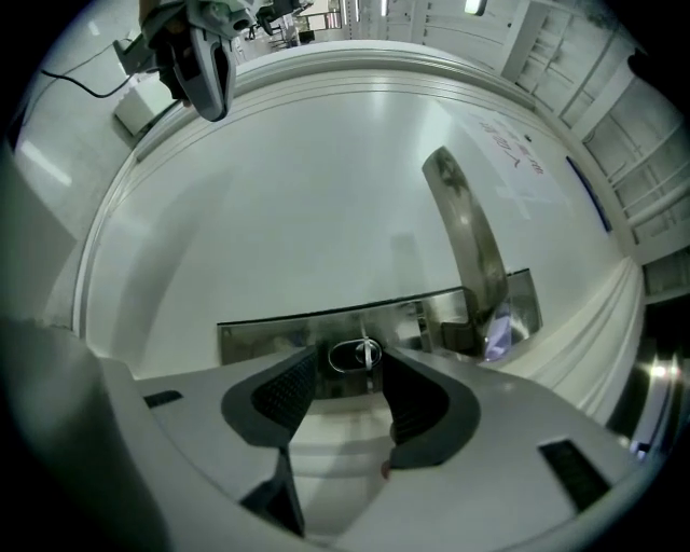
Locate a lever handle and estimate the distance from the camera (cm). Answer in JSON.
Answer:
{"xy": [464, 232], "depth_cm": 8.4}

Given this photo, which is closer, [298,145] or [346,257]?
[346,257]

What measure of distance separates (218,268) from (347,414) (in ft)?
0.638

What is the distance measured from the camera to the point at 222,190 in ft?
0.612

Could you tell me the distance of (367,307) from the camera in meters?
0.138

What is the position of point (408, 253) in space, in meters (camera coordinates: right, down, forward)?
(0.059, -0.018, 0.151)

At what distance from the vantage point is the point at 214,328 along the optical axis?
14.0 cm

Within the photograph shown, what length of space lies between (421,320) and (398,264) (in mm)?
54

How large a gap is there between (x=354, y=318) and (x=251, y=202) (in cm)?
18.1

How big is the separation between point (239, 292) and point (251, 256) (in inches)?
1.58

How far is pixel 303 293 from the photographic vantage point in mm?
146

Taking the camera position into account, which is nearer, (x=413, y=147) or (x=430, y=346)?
(x=430, y=346)

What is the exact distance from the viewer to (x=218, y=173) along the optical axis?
0.198m

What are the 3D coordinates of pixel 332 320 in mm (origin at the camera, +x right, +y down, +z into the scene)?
(-12, 40, 130)

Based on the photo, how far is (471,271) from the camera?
0.265 ft

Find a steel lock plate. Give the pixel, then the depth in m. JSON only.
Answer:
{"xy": [270, 330], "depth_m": 0.131}

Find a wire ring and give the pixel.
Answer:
[368,352]

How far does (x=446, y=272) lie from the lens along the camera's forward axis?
0.145 meters

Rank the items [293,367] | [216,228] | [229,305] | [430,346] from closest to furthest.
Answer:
[293,367] → [430,346] → [229,305] → [216,228]

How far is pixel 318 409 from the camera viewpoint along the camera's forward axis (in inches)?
4.36
